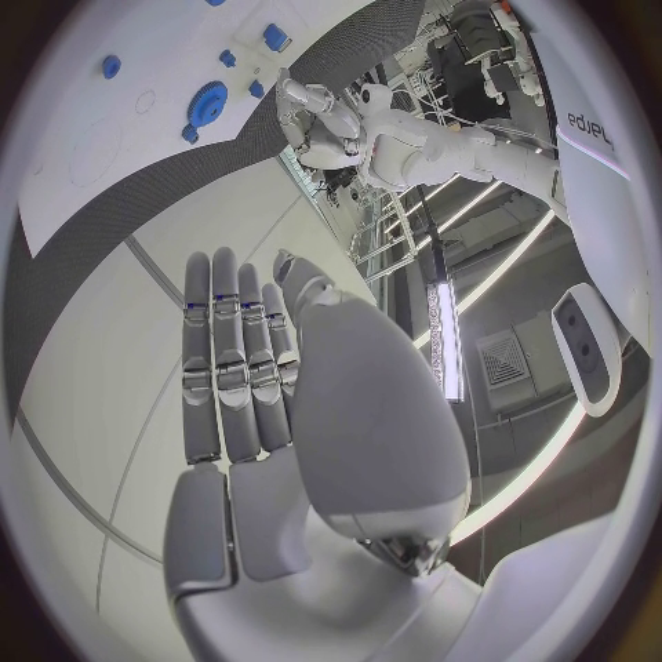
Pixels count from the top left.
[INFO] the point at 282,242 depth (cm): 132.3
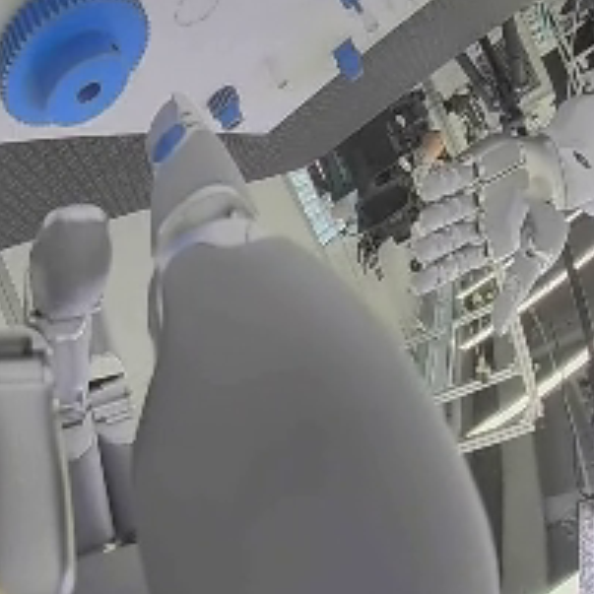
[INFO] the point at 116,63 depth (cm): 12.3
